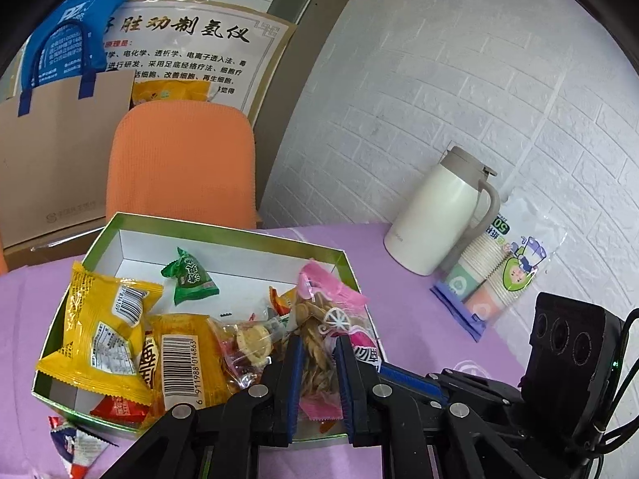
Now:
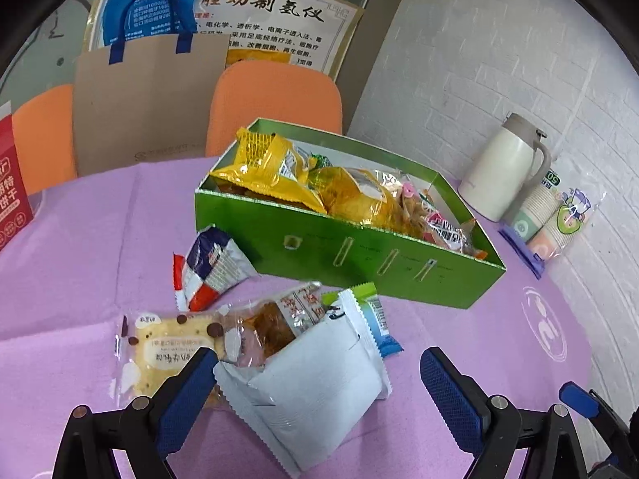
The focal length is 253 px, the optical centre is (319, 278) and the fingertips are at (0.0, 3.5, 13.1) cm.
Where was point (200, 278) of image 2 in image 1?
[68, 461]
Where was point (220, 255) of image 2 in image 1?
[73, 444]
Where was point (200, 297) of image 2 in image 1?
[75, 472]
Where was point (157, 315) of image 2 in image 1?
out of view
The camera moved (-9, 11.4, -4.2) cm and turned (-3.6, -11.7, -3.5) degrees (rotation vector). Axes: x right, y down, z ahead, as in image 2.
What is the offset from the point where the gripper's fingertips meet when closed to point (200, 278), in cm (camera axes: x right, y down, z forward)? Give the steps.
Same point in image 1: (68, 461)
Lens distortion: too large to triangulate
Depth by eye ≈ 15.3 cm
Right of the camera ≈ -7.8 cm
Down from the camera ≈ 0.0 cm
From the fingertips = (right, down, depth) − fingertips = (-7.8, 0.0, 15.3) − (0.0, 3.5, 13.1) = (-7.8, -3.5, 2.2) cm
Would the fingertips close on that exact spot? no
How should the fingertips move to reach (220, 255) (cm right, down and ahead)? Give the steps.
Same point in image 1: (73, 444)
Lens distortion: too large to triangulate
Depth by eye ≈ 16.0 cm
Right of the camera ≈ -6.7 cm
Down from the camera ≈ -1.5 cm
From the fingertips = (right, down, depth) − fingertips = (-6.7, -1.5, 16.0) − (0.0, 3.5, 13.1) = (-6.7, -5.0, 2.9) cm
Would the fingertips close on that exact spot? no
